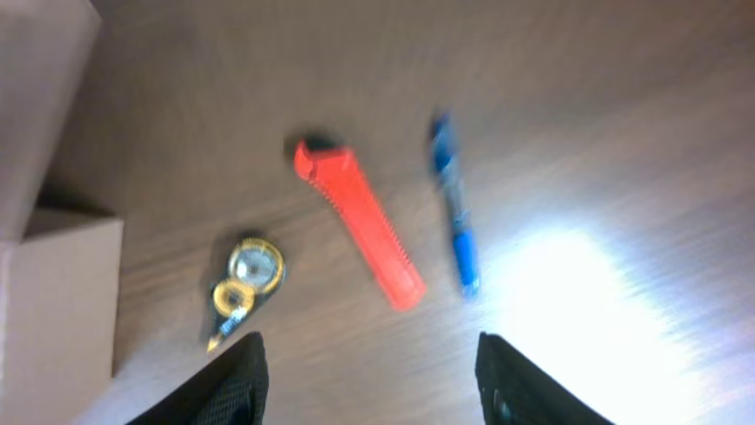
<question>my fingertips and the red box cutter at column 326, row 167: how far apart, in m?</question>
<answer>Around 0.193 metres to the red box cutter at column 326, row 167.</answer>
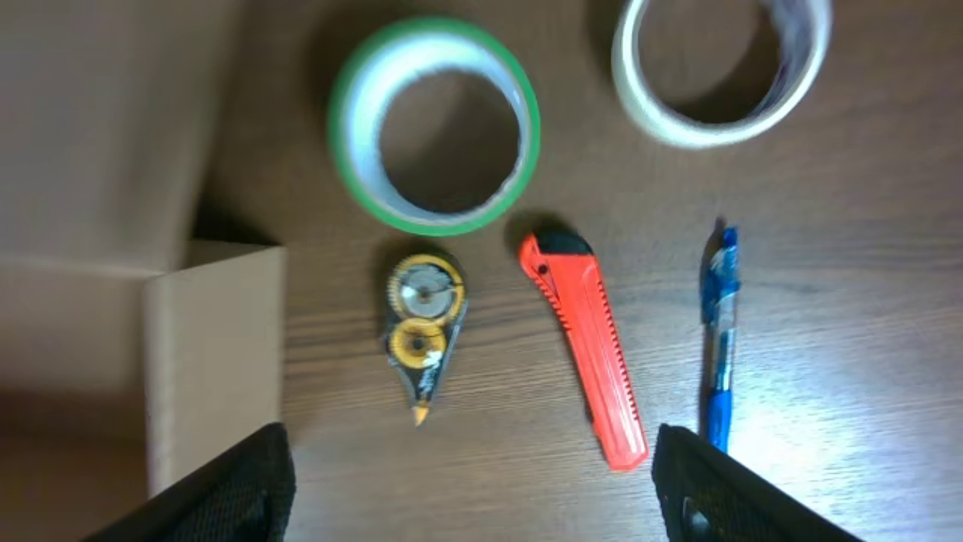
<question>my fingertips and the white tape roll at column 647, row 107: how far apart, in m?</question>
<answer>Around 0.189 metres to the white tape roll at column 647, row 107.</answer>
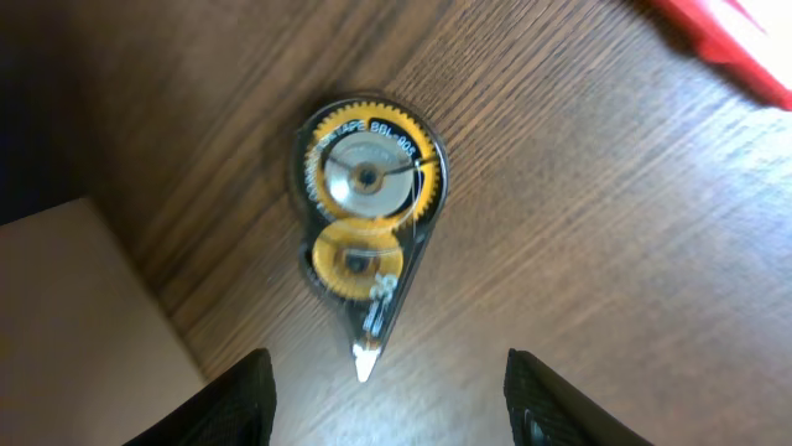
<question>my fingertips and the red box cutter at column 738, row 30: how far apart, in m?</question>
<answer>Around 0.117 metres to the red box cutter at column 738, row 30.</answer>
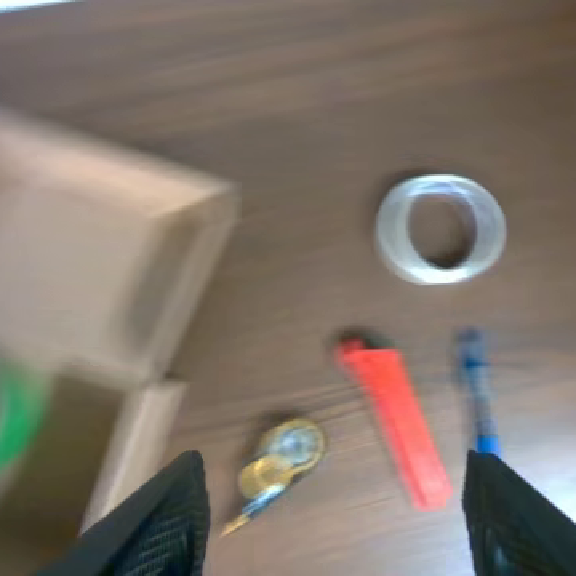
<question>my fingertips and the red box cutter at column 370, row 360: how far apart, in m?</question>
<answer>Around 0.326 metres to the red box cutter at column 370, row 360.</answer>
